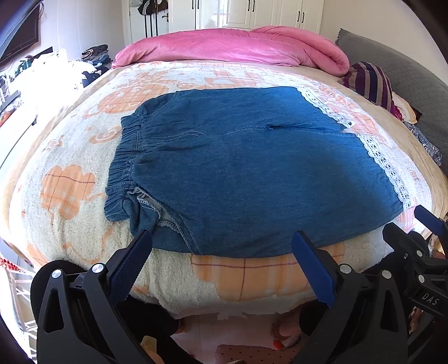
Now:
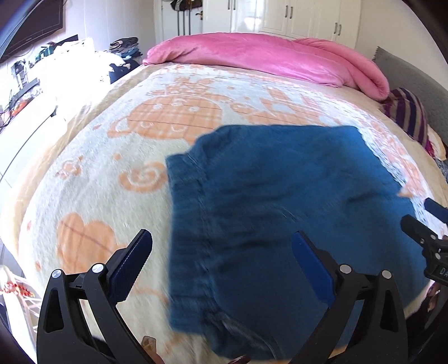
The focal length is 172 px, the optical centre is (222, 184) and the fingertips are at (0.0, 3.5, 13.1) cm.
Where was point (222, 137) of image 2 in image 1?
[160, 100]
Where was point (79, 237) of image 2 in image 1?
[57, 178]
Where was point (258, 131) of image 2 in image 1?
[188, 92]
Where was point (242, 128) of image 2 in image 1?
[176, 93]
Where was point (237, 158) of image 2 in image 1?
[167, 108]
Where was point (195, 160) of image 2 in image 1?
[139, 114]
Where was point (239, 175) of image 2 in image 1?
[166, 116]
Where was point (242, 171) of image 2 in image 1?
[169, 114]
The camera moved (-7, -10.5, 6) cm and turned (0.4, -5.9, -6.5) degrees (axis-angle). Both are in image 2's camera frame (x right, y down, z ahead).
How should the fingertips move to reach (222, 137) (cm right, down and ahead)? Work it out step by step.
Match in image 1: (160, 100)
Lens distortion: too large to triangulate
Estimated depth ≈ 24.3 cm
Right of the camera ≈ -0.1 cm
Down from the camera ≈ -6.9 cm
From the fingertips = (right, down, depth) − fingertips = (-0.1, -6.9, 24.3) − (0.0, 3.5, 13.1) = (-0.1, -10.4, 11.2) cm
Would the fingertips close on that exact spot? no
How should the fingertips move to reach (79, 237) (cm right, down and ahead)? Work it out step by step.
Match in image 1: (57, 178)
Lens distortion: too large to triangulate
Estimated depth ≈ 15.3 cm
Right of the camera ≈ -18.1 cm
Down from the camera ≈ 6.7 cm
From the fingertips = (right, down, depth) − fingertips = (-18.1, 6.7, 15.3) − (0.0, 3.5, 13.1) = (-18.1, 3.2, 2.2) cm
Would the fingertips close on that exact spot? no
